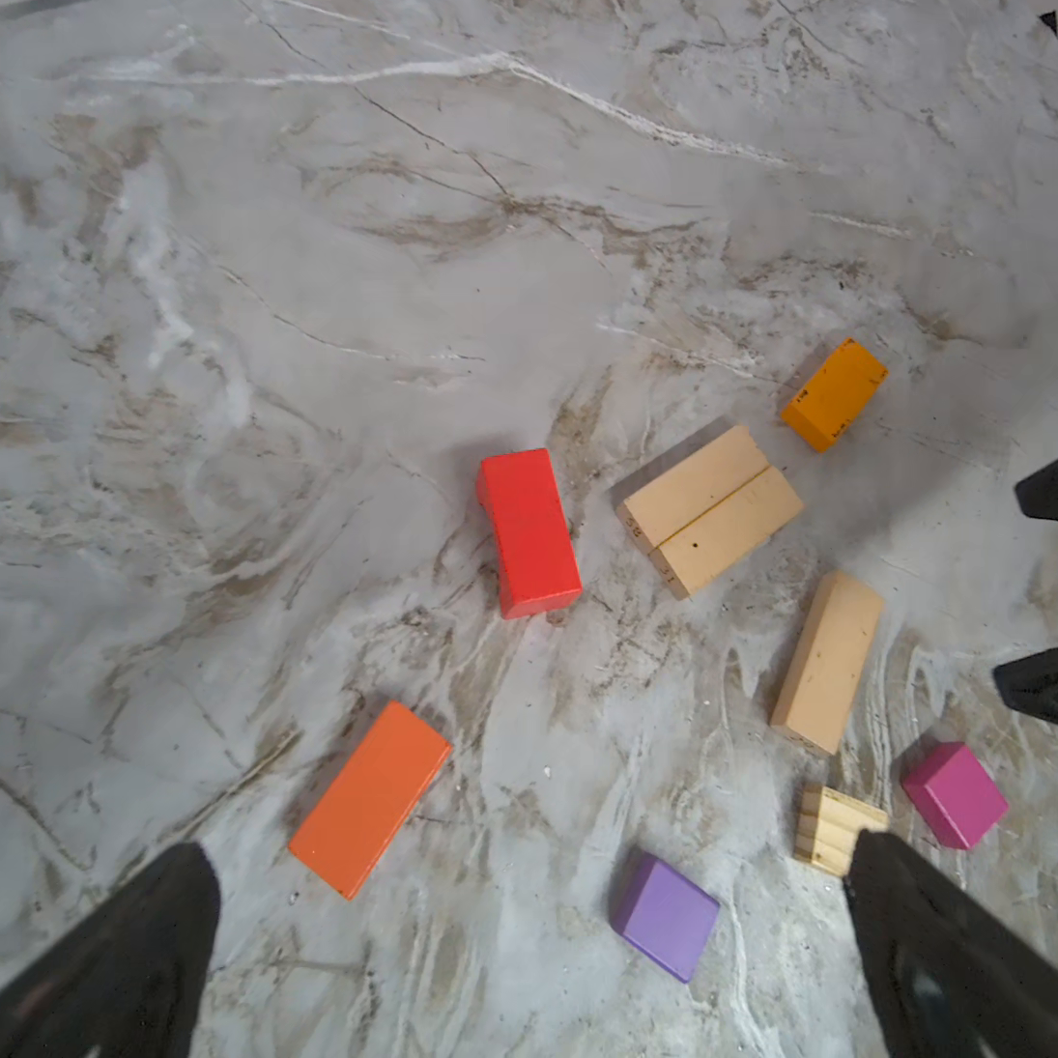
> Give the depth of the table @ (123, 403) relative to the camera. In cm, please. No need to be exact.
29
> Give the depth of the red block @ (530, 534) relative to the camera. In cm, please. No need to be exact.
27
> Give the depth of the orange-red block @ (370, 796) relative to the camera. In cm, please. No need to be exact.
24
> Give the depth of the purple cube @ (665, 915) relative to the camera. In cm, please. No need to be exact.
25
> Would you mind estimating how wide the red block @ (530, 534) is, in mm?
30
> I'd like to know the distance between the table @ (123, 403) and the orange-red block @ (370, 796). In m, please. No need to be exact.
0.19
